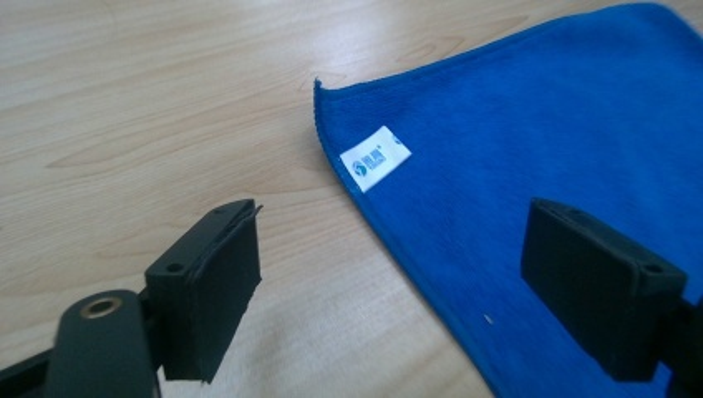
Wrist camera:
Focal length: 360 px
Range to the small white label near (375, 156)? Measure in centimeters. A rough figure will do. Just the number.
18

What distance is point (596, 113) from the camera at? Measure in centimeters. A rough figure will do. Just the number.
22

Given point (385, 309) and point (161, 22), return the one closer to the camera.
point (385, 309)

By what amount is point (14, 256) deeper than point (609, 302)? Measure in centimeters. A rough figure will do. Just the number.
7

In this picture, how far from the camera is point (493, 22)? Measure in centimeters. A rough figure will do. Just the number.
27

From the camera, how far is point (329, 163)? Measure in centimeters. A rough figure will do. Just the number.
18

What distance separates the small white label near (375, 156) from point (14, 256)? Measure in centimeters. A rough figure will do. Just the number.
16

